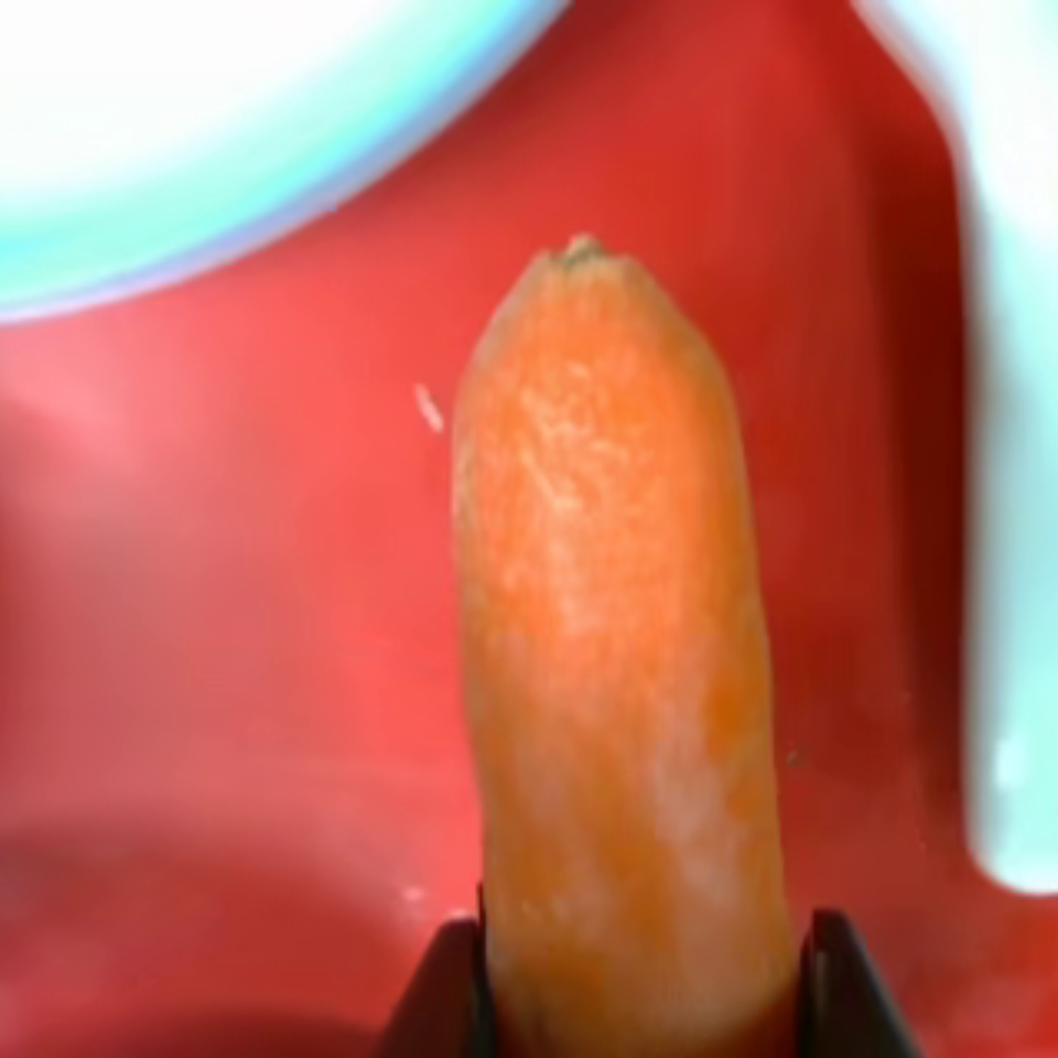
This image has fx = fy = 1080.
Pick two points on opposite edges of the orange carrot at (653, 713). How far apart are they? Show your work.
True size ≈ 2.1 cm
Endpoints: (472, 726), (772, 706)
Size in pixels = √((772 - 472)² + (726 - 706)²) = 301 px
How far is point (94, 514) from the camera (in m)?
0.126
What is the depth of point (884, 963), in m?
0.160
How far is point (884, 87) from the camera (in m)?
0.112
